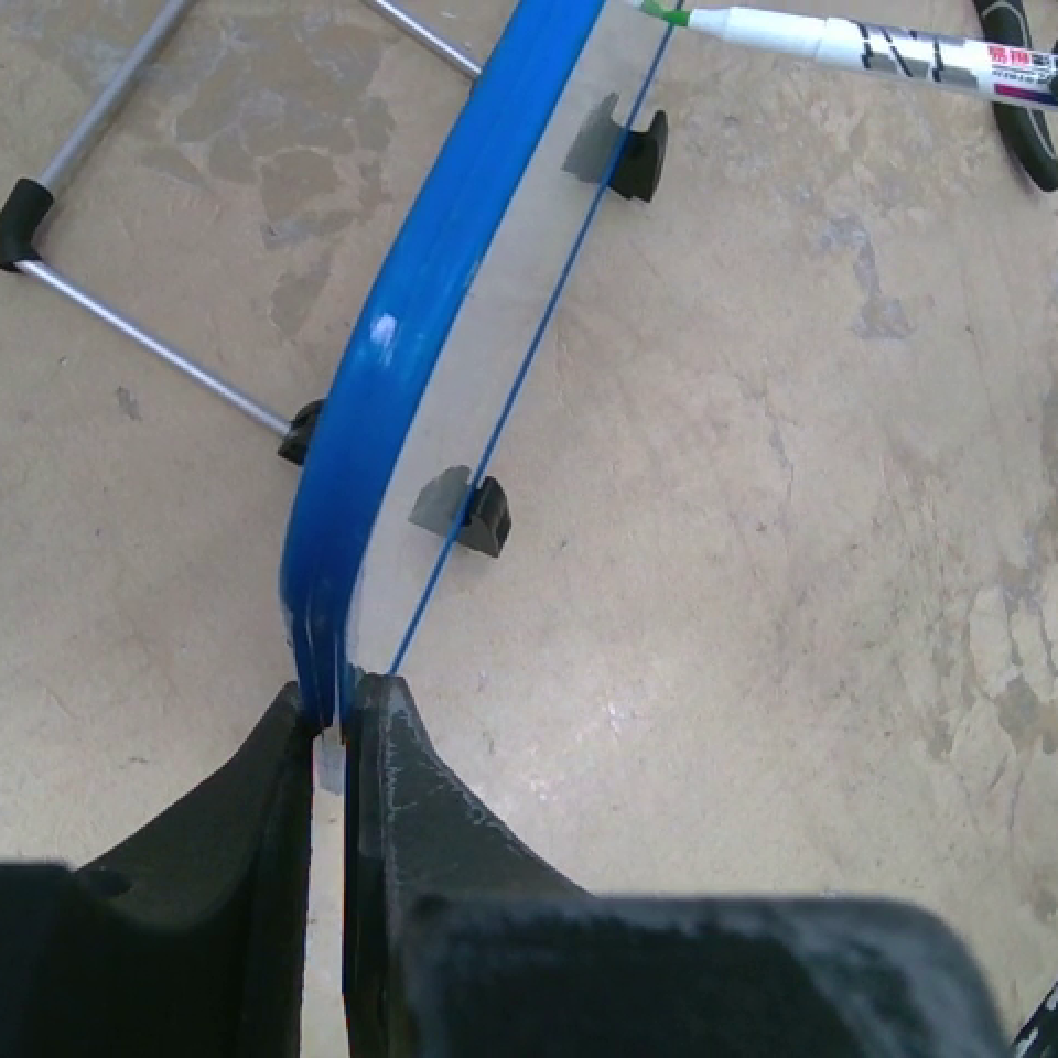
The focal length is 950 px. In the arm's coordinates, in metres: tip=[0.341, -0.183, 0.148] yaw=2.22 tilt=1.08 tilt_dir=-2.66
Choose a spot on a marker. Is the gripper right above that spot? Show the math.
Marker: at (992, 71)
Going straight down, the gripper lands at: (227, 714)
Gap right in the picture: about 0.133 m
Gap up in the picture: about 0.131 m
Picture right, in the arm's axes = (cos(yaw), sin(yaw)) = (cos(2.22), sin(2.22)) = (-0.605, 0.797)
Picture up, in the arm's axes = (-sin(yaw), cos(yaw)) = (-0.797, -0.605)
Move = gap right * picture right + gap up * picture up = 0.133 * (-0.605, 0.797) + 0.131 * (-0.797, -0.605) = (-0.185, 0.027) m
New position = tip + move = (0.341, -0.183) + (-0.185, 0.027) = (0.156, -0.156) m
Distance to move = sqrt((-0.185)^2 + 0.027^2) = 0.187 m
Lined up (within 0.02 m)? 0.187 >= 0.02, so no
